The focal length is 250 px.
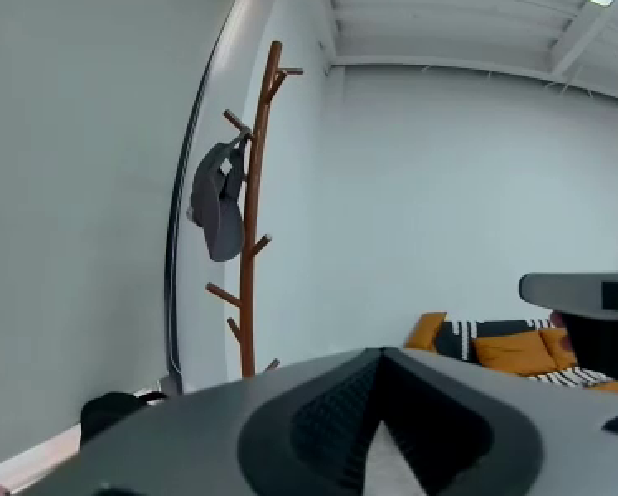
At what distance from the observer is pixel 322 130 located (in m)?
1.860

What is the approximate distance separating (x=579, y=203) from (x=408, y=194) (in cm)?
142.7

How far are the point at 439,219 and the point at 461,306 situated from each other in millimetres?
642

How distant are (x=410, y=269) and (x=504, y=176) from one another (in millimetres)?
1012

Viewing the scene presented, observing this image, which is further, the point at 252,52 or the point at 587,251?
the point at 587,251

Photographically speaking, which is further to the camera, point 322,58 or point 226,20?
point 322,58

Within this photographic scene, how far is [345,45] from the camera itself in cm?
170.7

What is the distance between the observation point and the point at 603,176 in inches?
42.68

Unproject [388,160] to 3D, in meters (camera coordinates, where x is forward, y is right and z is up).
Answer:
(1.695, 0.565, 0.652)

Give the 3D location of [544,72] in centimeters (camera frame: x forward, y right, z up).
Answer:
(115.4, 182.4, 147.0)

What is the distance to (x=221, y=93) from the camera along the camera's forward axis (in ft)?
3.072

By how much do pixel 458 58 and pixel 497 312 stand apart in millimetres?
2018

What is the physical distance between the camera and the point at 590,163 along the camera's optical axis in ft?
3.709

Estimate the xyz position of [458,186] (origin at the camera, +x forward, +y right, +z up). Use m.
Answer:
(1.524, 1.047, 0.442)

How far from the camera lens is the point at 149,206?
853 mm

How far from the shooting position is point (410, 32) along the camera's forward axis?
1448 millimetres

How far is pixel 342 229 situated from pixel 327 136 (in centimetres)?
74.7

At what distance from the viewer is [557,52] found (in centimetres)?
97.2

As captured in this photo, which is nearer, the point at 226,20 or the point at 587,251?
the point at 226,20

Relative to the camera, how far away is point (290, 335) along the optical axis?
1.510 meters

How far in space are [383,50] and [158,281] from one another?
215.2 cm
